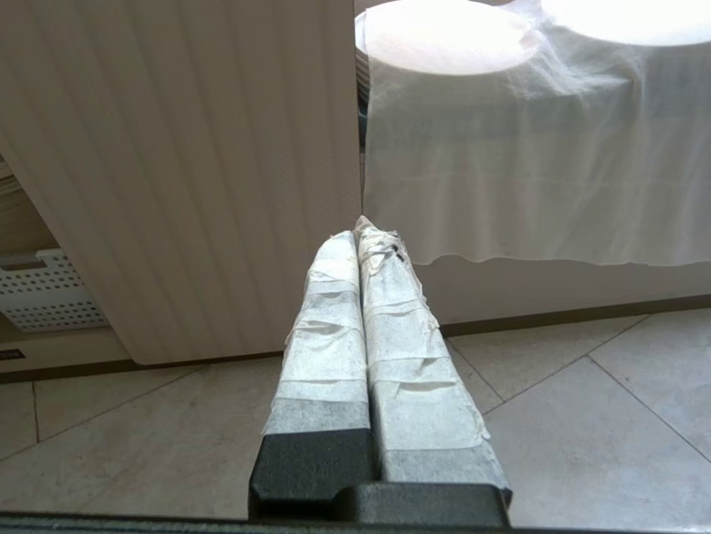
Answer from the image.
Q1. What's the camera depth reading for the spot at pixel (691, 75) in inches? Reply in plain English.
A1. In this image, the depth of the spot at pixel (691, 75) is roughly 23.2 in.

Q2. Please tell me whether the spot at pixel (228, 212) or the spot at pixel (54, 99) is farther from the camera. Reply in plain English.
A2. Ranking the spot at pixel (228, 212) and the spot at pixel (54, 99) by depth, the farther comes out as the spot at pixel (228, 212).

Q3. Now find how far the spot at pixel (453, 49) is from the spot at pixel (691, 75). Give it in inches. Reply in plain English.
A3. Between the spot at pixel (691, 75) and the spot at pixel (453, 49), the distance is 11.0 in.

